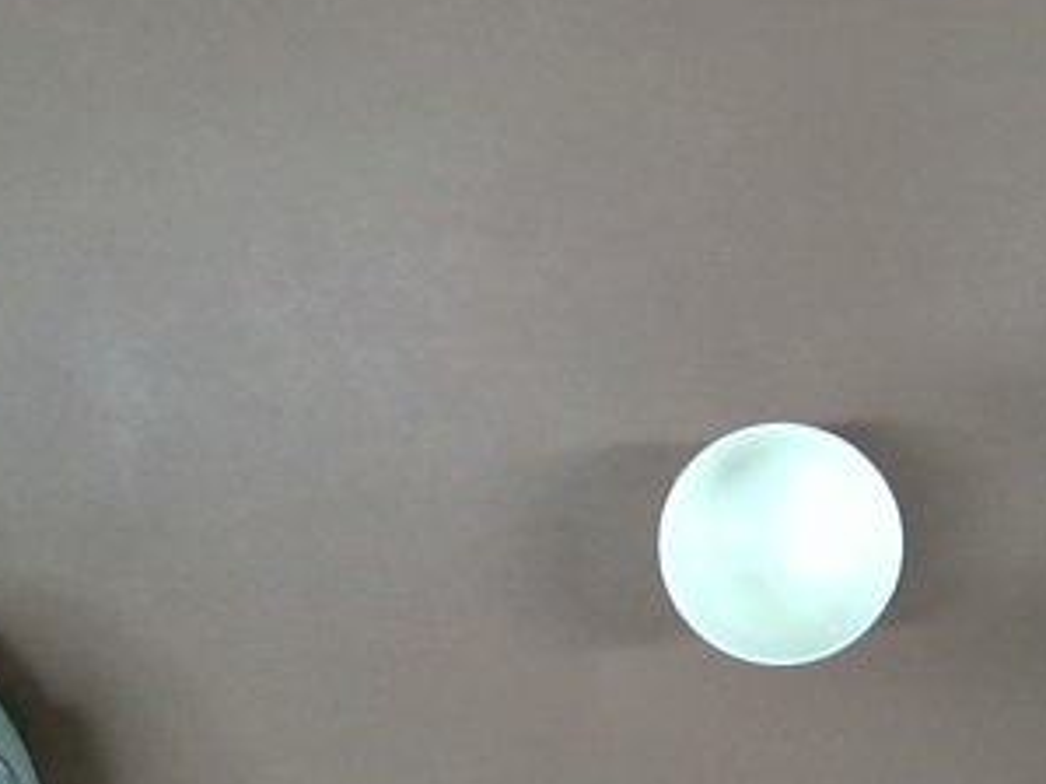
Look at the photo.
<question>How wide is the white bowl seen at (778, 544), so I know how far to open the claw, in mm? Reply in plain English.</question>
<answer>I'd estimate 76 millimeters.</answer>
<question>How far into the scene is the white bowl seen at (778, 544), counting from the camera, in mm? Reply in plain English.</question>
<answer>It's 441 millimeters away.</answer>
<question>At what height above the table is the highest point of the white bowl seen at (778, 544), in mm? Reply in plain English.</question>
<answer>Its top is 86 millimeters up.</answer>
